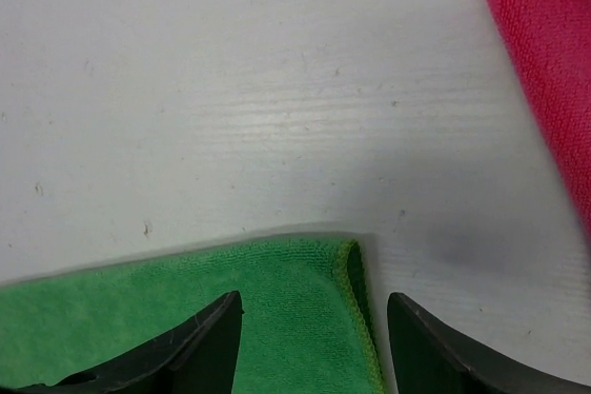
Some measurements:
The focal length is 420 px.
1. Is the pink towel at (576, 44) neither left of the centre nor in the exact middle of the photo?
yes
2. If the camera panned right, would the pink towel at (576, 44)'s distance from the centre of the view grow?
no
